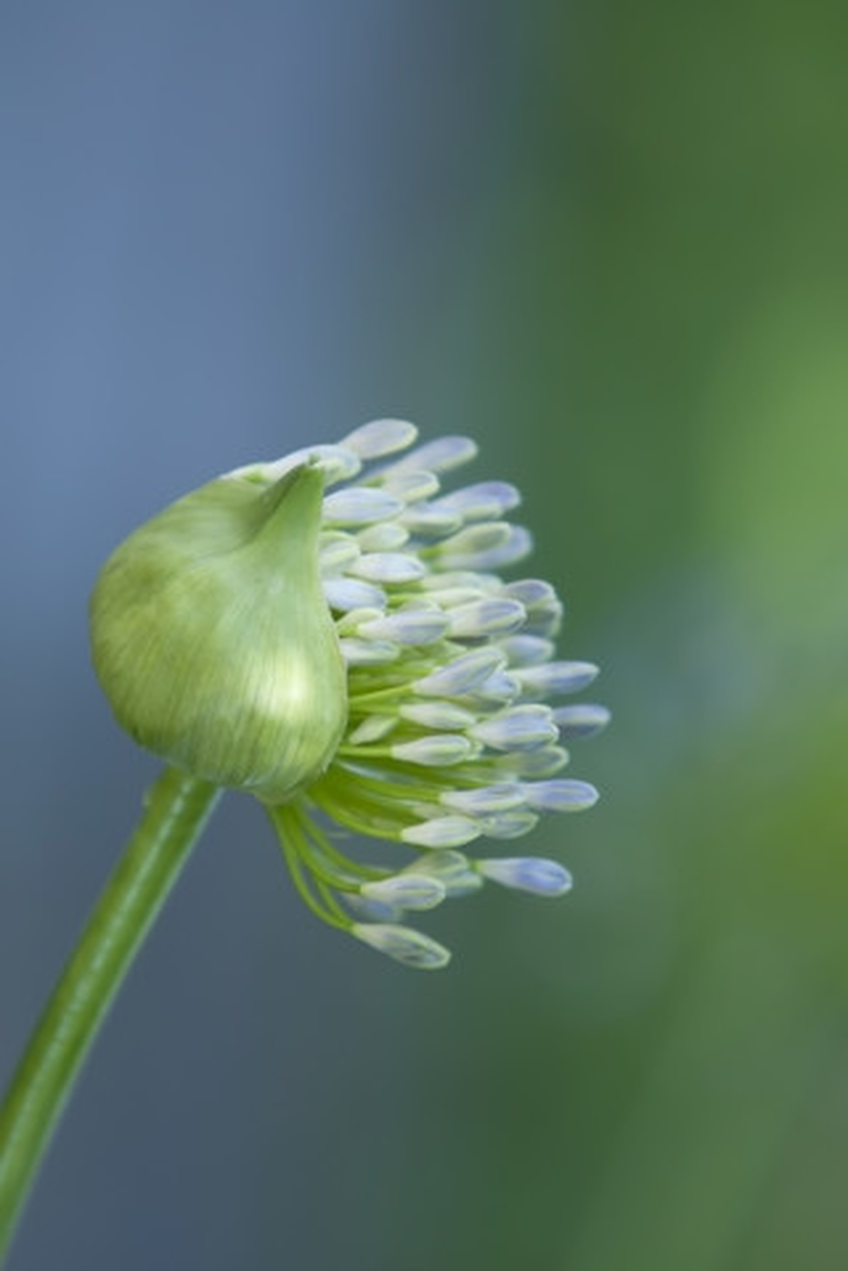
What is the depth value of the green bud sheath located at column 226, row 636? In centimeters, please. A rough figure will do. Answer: Close to 25 centimeters.
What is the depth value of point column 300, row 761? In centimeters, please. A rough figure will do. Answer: Close to 26 centimeters.
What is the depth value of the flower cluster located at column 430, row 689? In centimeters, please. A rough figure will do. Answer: Close to 27 centimeters.
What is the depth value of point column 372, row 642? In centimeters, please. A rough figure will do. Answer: Close to 27 centimeters.
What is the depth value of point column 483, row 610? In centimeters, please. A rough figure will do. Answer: Close to 28 centimeters.
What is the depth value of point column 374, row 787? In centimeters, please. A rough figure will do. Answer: Close to 28 centimeters.
